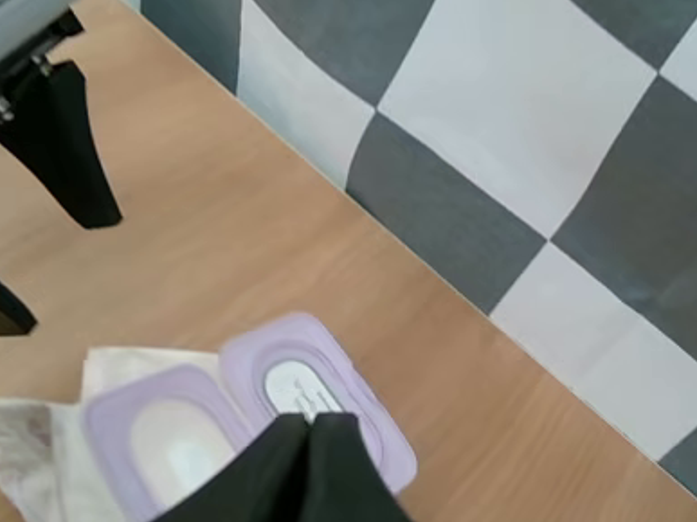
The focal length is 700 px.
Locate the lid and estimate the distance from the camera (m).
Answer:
(339,396), 0.373 m

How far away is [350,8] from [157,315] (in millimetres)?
247

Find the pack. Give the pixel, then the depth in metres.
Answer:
(40, 450), 0.322 metres

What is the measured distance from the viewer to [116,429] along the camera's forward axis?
1.051 ft

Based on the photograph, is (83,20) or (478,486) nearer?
(478,486)

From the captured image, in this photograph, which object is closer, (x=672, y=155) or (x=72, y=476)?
(x=72, y=476)

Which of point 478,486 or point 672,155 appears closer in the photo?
point 672,155

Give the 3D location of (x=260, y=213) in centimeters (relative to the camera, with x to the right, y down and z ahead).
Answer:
(-6.4, -3.5, 52.0)

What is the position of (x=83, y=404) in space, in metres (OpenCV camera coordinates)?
(-0.121, 0.066, 0.328)

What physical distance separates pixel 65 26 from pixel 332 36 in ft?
0.81

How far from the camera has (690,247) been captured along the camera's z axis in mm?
393

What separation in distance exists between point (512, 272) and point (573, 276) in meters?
0.04

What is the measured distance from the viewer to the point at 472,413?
18.19 inches

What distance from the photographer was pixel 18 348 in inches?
16.06

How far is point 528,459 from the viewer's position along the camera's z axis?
45.1 centimetres

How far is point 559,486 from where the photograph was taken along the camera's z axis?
0.45 m

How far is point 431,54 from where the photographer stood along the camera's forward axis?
46.5cm

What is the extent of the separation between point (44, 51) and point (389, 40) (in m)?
0.26

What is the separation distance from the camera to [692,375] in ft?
1.44
